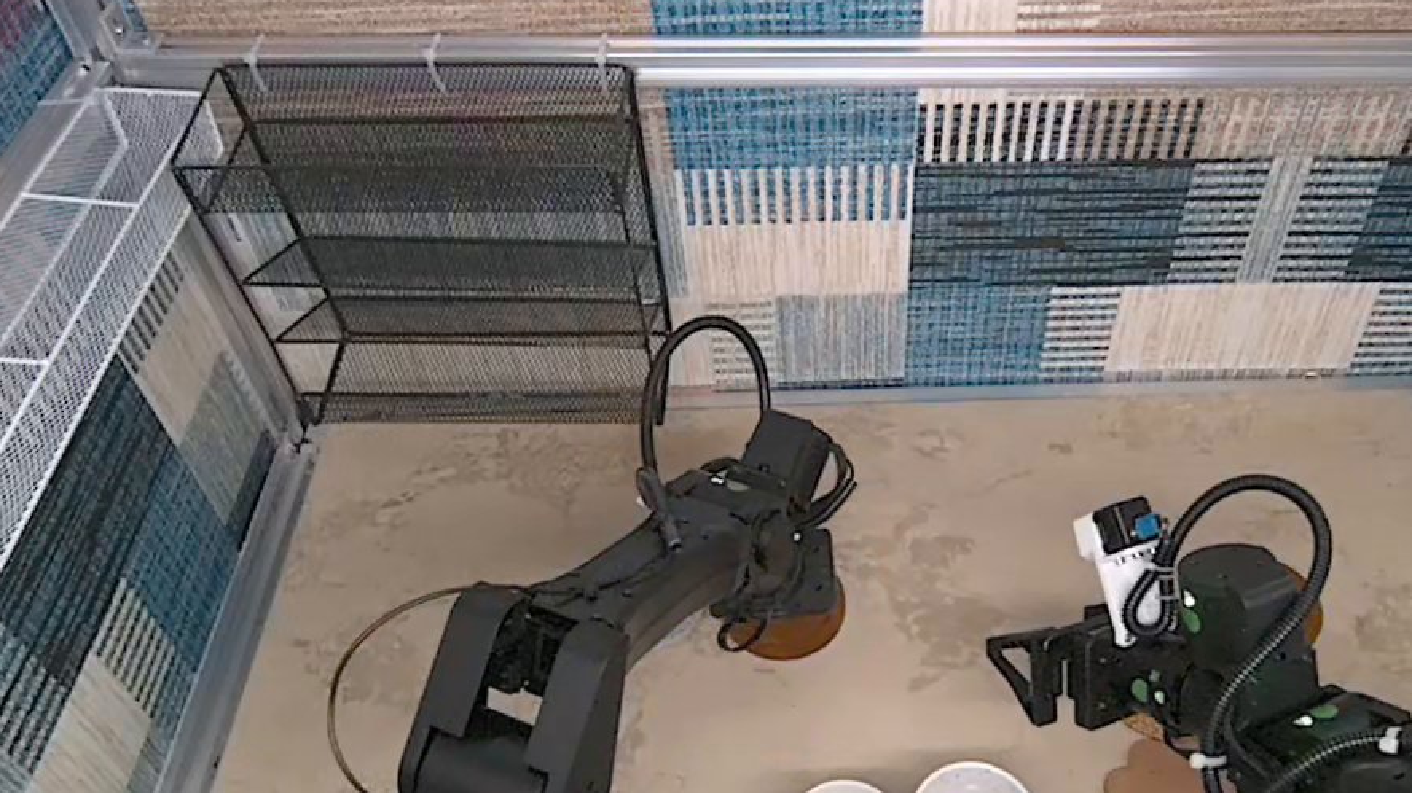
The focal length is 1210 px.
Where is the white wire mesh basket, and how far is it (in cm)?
(93, 203), 89.5 cm
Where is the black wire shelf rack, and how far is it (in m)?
(408, 244), 1.121 m
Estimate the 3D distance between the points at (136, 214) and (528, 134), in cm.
32.3
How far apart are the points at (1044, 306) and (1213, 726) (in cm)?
60.0
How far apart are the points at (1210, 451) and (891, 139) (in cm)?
43.7
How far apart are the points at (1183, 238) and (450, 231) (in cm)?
68.2
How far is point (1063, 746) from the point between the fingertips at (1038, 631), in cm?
13.4
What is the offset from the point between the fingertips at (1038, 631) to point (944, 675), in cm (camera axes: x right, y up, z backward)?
-5.7, -5.1, -13.3
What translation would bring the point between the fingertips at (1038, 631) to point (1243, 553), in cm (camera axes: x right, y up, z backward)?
9.3, 6.3, 17.1
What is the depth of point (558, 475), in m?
1.169
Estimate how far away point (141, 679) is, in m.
1.002
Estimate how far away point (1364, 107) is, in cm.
103.1
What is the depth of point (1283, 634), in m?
0.689
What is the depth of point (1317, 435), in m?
1.212
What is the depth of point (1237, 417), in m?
1.212
